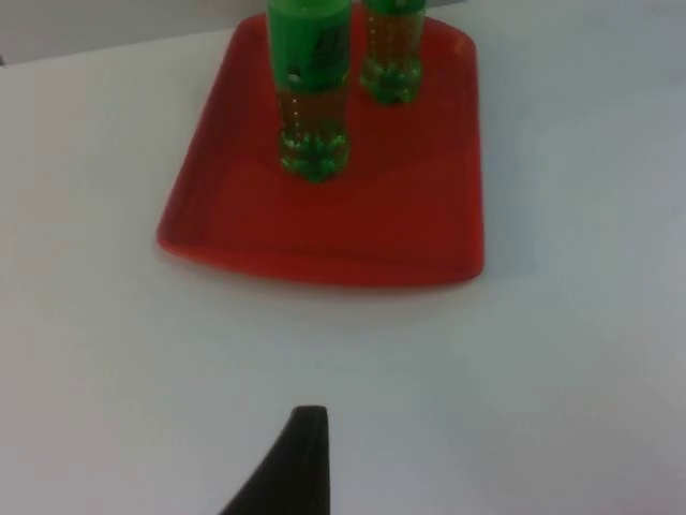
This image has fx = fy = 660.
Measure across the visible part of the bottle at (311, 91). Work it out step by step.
Actual span ≈ 5.5 cm
Edge pixels: (277, 91), (347, 91)
Span in pixels = 347 − 277 = 70 px
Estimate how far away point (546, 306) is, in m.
0.493
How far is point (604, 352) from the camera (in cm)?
46.8
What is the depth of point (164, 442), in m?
0.415
